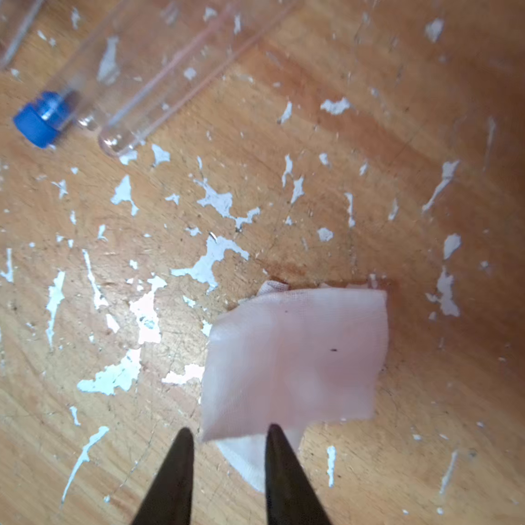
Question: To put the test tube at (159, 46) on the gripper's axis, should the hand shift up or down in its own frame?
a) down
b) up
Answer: b) up

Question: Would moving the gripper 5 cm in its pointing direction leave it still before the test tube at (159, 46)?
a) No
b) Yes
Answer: b) Yes

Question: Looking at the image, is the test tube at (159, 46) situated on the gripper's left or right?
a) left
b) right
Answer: a) left

